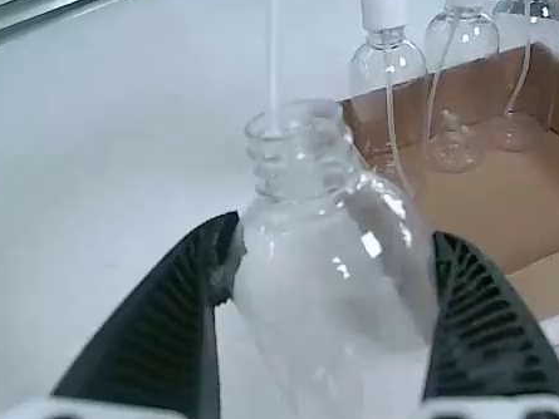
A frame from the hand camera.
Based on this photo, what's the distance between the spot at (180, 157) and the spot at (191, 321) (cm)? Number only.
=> 32.3
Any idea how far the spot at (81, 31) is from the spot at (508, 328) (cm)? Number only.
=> 62.5
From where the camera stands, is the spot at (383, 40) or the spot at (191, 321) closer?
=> spot at (191, 321)
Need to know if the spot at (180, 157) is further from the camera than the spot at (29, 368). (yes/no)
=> Yes
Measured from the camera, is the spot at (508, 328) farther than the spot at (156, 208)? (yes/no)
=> No
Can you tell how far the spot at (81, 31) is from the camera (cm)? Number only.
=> 62.6
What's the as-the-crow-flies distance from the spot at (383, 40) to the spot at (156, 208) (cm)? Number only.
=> 18.7
